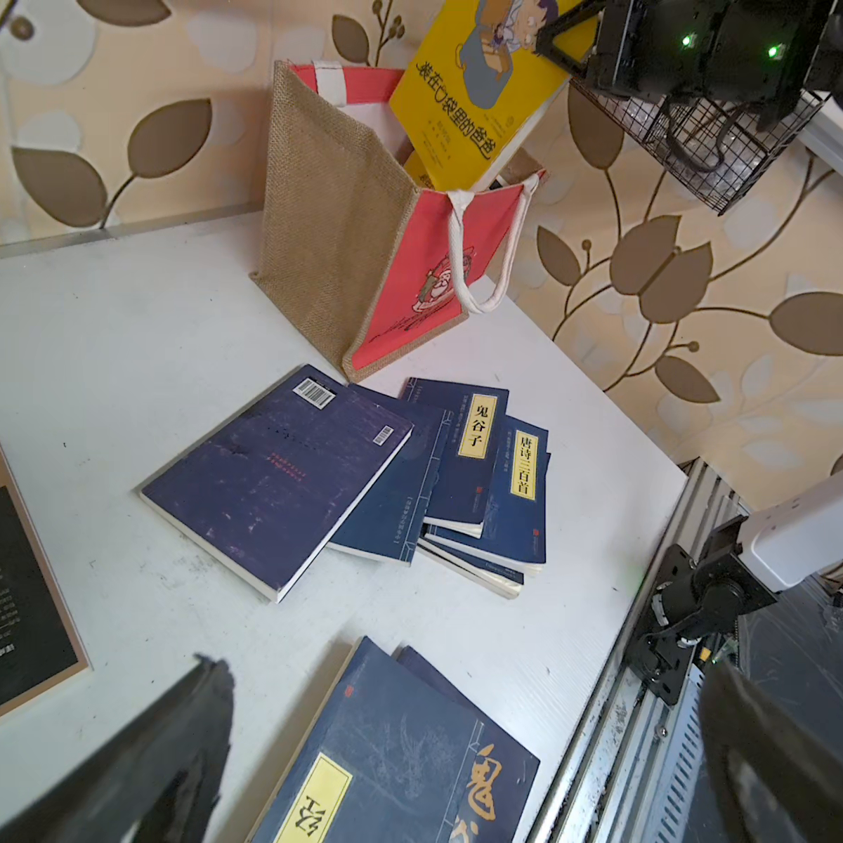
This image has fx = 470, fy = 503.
Which direction, right or left, takes the gripper farther from the canvas bag at [377, 250]?
a) left
b) right
b
In the image, going from the canvas bag at [377, 250] to the dark book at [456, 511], is the direction up or down?
a) down
b) up
a
Moving 95 centimetres along the pointing direction, do the gripper's fingertips overshoot the canvas bag at [377, 250]?
a) Yes
b) No
a
